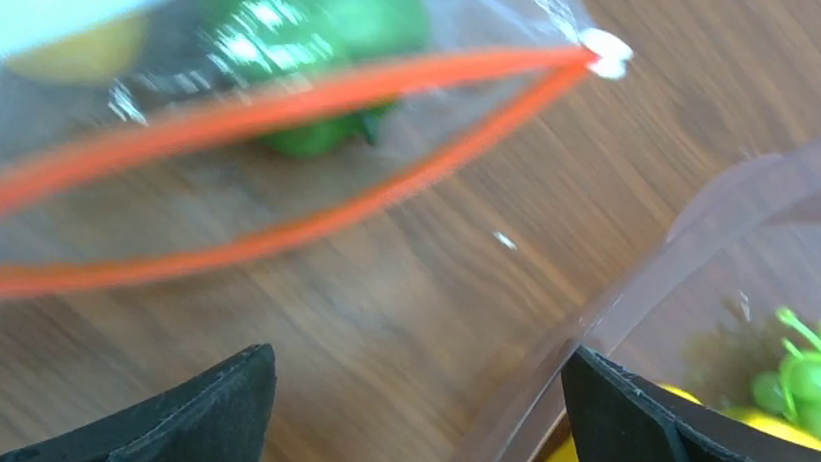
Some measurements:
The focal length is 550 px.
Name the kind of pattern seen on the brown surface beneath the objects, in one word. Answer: Woodgrain
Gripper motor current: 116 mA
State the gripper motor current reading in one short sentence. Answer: The gripper motor current is 116 mA.
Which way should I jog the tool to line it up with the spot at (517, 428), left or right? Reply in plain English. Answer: Horizontally, the spot at (517, 428) is offset from the gripper to the right.
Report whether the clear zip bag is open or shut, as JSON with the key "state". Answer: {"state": "open"}
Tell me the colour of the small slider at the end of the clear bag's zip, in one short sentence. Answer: The slider is white.
